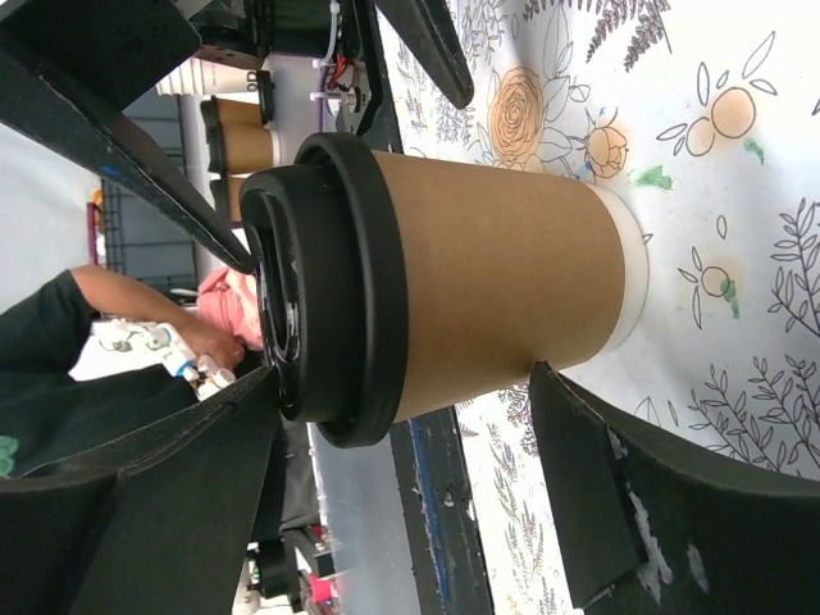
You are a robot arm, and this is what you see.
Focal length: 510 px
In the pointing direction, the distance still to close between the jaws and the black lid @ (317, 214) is 0.9 centimetres.
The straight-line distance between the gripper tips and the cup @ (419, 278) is 4.4 centimetres.
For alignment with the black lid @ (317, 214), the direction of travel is left.
